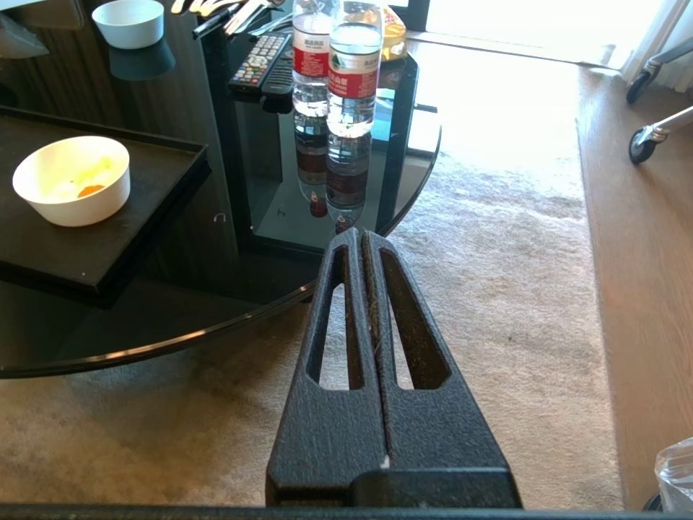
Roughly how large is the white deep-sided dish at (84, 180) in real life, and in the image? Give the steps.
Real span ≈ 11.9 cm
Endpoints: (13, 184), (129, 179)
Span in the image = sqrt((129 - 13)^2 + (184 - 179)^2) = 116 px
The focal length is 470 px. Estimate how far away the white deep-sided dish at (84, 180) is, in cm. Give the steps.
Distance = focal length * real span / span in the image = 470 * 11.9 / 116 = 48.2 cm
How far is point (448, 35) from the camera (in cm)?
181.4
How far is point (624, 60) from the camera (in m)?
1.61
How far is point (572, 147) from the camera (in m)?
1.34
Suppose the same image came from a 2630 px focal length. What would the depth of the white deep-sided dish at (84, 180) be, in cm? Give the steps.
Distance = focal length * real span / span in the image = 2630 * 11.9 / 116 = 269.8 cm
